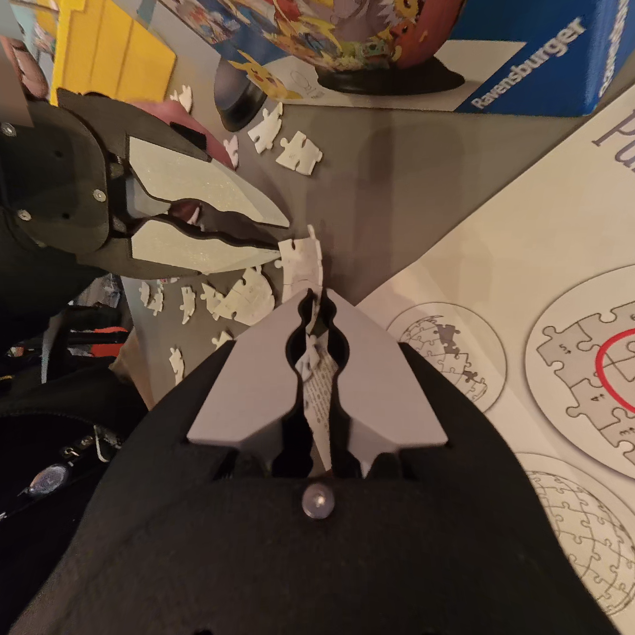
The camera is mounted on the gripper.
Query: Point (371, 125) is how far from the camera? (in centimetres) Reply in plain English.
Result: Point (371, 125) lies at roughly 14.7 centimetres from the camera.
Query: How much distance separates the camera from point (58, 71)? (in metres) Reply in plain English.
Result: Measured from the camera, point (58, 71) is 0.436 metres away.
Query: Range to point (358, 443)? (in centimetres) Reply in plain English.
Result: The distance between the lens and point (358, 443) is 7.1 centimetres.
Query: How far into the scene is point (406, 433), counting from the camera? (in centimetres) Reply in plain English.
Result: From the lens, point (406, 433) is about 6.6 centimetres away.
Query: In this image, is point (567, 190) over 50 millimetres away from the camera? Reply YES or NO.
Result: YES.
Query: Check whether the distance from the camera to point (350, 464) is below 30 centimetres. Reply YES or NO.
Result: YES.
